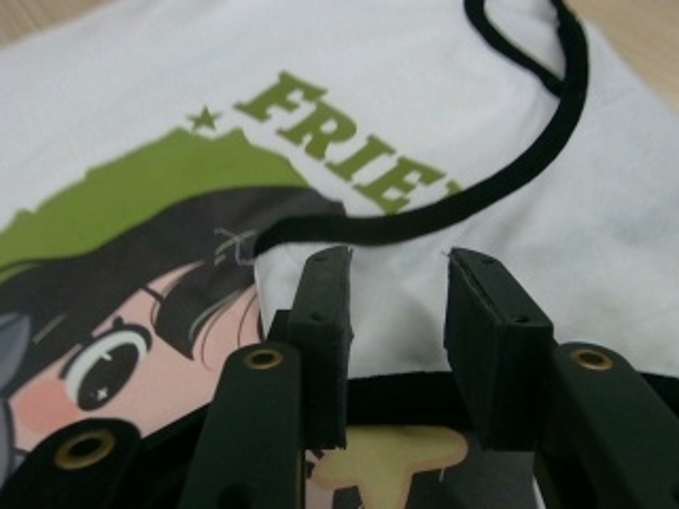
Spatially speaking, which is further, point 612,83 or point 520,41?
point 520,41

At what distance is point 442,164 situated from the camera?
0.157 metres

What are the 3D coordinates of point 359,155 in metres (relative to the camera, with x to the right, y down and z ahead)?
(0.007, -0.034, 0.160)

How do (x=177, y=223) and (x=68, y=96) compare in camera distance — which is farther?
(x=68, y=96)

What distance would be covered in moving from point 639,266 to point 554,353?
0.281 ft

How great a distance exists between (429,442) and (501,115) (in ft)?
0.397

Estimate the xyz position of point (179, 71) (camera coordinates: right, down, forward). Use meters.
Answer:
(-0.063, -0.073, 0.184)

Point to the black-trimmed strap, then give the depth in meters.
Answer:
(531, 158), 0.151 meters

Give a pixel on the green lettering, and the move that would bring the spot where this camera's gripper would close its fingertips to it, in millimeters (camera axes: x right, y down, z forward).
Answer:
(351, 138), offset (-9, -48, 52)

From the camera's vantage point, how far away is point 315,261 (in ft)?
0.306

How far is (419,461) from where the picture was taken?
0.357 feet

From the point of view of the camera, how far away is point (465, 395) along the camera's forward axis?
84 mm

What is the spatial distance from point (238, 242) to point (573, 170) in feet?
0.362

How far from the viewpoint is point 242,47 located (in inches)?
7.56

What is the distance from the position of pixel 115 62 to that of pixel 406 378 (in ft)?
0.565

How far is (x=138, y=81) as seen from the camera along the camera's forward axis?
18.1 centimetres

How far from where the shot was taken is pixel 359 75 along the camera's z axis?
0.183 metres

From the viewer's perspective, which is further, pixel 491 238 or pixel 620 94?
pixel 620 94

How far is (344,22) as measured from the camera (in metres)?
0.201
